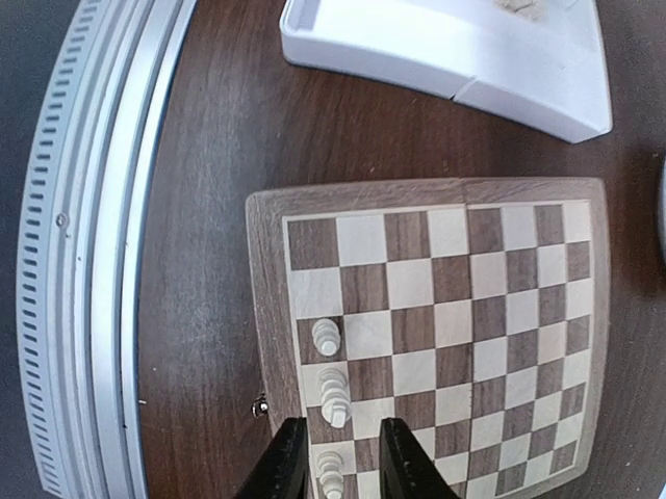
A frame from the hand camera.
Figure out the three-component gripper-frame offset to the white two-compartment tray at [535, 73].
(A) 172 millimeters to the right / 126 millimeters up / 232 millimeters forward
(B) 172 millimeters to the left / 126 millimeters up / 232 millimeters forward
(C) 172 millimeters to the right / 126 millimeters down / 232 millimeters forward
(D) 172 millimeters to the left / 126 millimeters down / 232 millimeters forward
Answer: (A) 172 millimeters to the right / 126 millimeters up / 232 millimeters forward
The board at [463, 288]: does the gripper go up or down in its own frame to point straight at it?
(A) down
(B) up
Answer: (A) down
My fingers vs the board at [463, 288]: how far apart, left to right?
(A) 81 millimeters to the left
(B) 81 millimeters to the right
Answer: (B) 81 millimeters to the right
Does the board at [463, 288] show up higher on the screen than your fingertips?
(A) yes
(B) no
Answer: (A) yes
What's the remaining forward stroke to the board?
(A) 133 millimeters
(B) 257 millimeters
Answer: (A) 133 millimeters
